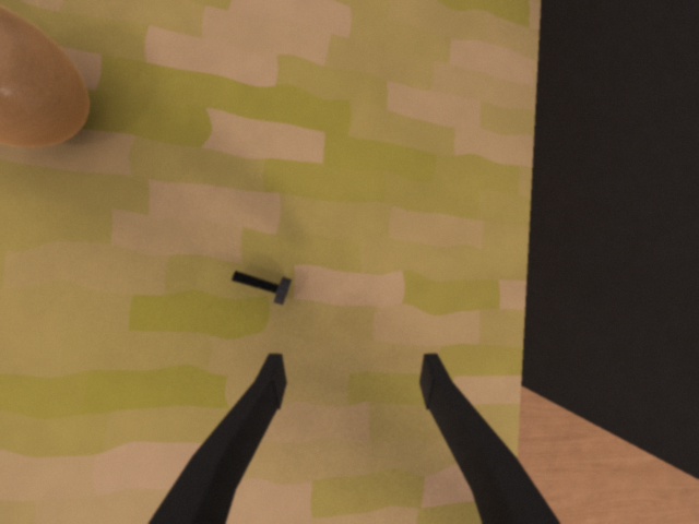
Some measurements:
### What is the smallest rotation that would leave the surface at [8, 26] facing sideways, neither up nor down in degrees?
40

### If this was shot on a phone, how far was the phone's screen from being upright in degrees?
79

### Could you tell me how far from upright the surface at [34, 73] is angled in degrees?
26

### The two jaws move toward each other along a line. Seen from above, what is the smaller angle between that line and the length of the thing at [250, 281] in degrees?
19

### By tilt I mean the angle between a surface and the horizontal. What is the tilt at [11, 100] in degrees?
63

